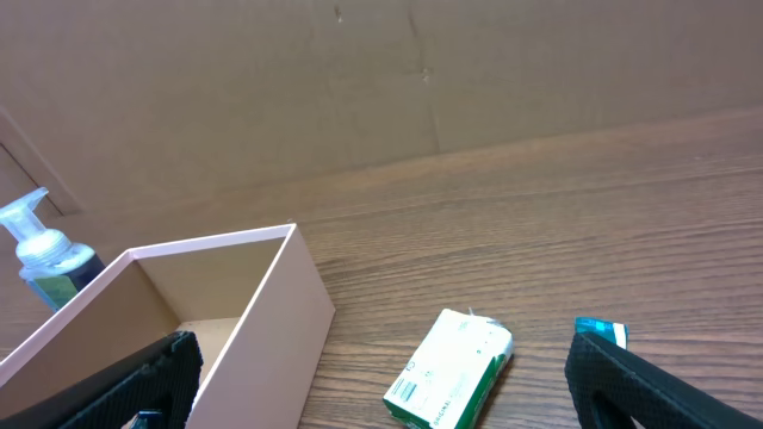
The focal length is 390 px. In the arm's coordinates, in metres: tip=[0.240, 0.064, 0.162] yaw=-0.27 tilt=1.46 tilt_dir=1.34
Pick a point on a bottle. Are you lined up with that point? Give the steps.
Bottle: at (62, 262)
Going straight down, the gripper lands: below the image
Offset right in the image ≈ -0.365 m
Offset up in the image ≈ 0.247 m
Image right, in the arm's axes = (cos(yaw), sin(yaw)) = (cos(-0.27), sin(-0.27)) = (0.964, -0.267)
Image up, in the arm's axes = (-sin(yaw), cos(yaw)) = (0.267, 0.964)
Move = offset right · image right + offset up · image up = -0.365 · (0.964, -0.267) + 0.247 · (0.267, 0.964) = (-0.286, 0.336) m
Goal = tip + move = (0.240, 0.064) + (-0.286, 0.336) = (-0.046, 0.400) m
Distance to move = √((-0.286)² + 0.336²) = 0.441 m
Lined up (within 0.02 m)? 0.441 ≥ 0.02, so no
